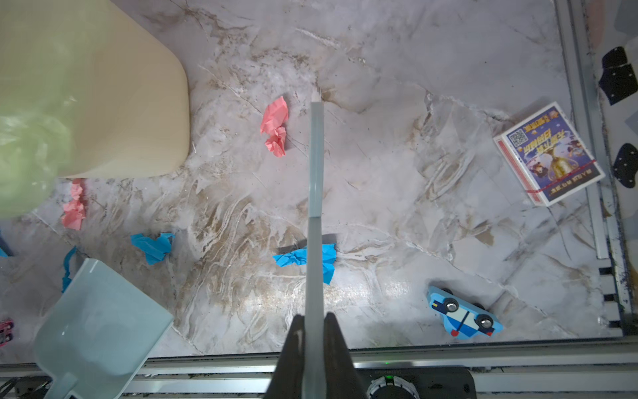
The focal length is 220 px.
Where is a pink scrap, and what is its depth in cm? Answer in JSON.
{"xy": [275, 115], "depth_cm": 30.3}
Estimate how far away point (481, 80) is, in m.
0.27
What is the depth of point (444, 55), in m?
0.28
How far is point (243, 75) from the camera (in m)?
0.33
